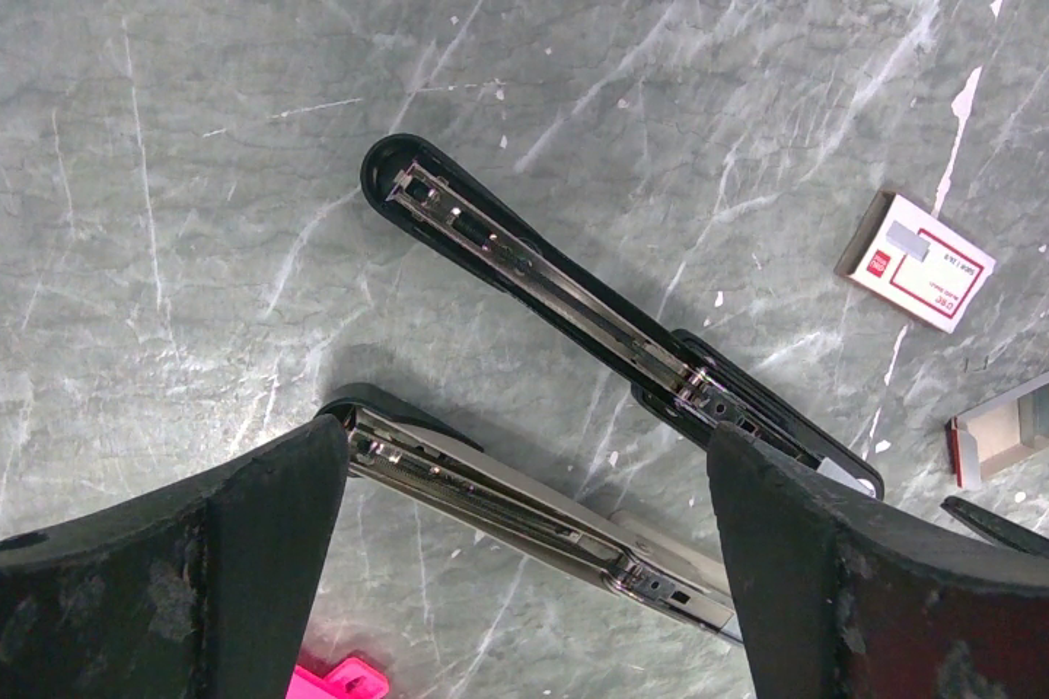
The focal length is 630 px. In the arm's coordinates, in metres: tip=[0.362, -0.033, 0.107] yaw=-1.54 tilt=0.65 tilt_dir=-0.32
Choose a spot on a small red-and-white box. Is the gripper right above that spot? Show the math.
Small red-and-white box: pixel (909, 258)
Spot straight below the gripper: (469, 325)
Gap right in the picture ≈ 0.190 m
Gap up in the picture ≈ 0.023 m
Picture right, in the arm's axes = (cos(yaw), sin(yaw)) = (cos(-1.54), sin(-1.54)) = (0.031, -1.000)
Picture up, in the arm's axes = (-sin(yaw), cos(yaw)) = (1.000, 0.031)
Move = gap right × picture right + gap up × picture up = 0.190 × (0.031, -1.000) + 0.023 × (1.000, 0.031) = (0.029, -0.189) m
Target = tip + move = (0.362, -0.033) + (0.029, -0.189) = (0.391, -0.222) m
Distance to move = √(0.029² + (-0.189)²) = 0.191 m
Lined up (within 0.02 m)? 0.191 ≥ 0.02, so no
